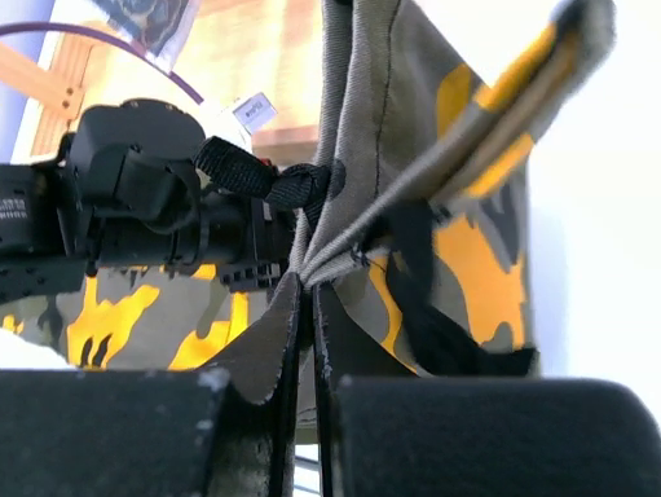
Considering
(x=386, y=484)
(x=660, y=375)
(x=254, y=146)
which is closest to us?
(x=386, y=484)

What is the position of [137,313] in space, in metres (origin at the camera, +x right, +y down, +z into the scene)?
(-0.212, 0.072, 0.554)

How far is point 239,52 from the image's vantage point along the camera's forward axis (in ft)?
1.949

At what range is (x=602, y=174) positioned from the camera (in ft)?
1.248

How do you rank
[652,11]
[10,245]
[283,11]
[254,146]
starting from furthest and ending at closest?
[283,11]
[254,146]
[652,11]
[10,245]

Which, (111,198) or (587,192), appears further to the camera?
(587,192)

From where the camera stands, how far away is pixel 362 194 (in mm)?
145

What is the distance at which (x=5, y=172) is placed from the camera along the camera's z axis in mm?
293

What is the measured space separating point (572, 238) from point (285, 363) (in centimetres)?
35.0

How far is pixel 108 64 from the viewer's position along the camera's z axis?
72.9cm

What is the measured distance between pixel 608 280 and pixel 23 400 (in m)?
0.396

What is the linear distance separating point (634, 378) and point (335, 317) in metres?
0.320

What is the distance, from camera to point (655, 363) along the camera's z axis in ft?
1.122

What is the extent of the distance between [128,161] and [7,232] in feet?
0.257

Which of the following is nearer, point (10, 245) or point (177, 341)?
point (10, 245)

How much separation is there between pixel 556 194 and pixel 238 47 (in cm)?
40.5

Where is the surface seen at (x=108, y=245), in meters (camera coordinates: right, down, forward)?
(-0.142, -0.002, 0.319)

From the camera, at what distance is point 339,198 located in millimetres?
140

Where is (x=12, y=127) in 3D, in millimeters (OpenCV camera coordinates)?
(-558, -212, 855)

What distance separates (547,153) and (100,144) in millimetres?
327

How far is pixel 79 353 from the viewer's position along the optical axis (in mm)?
562

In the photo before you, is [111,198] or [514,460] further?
[111,198]

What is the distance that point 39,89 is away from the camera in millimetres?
692
